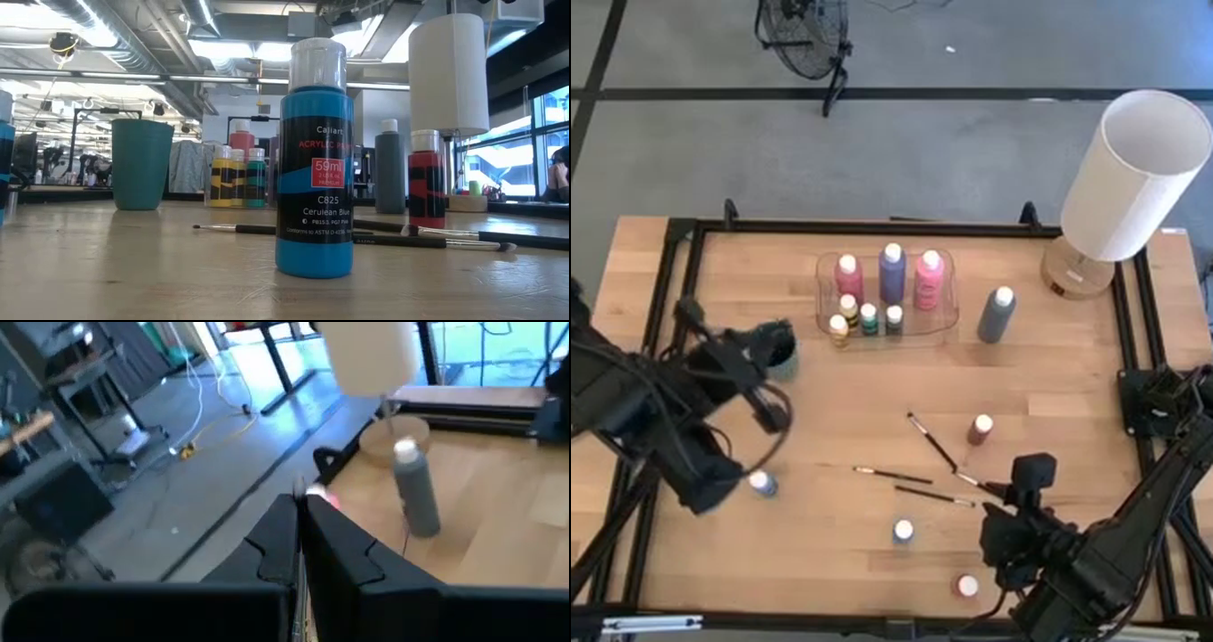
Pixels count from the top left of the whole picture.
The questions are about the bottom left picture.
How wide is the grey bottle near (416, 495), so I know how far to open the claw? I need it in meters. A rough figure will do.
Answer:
about 0.05 m
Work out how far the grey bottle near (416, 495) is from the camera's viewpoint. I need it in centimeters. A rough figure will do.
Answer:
about 51 cm
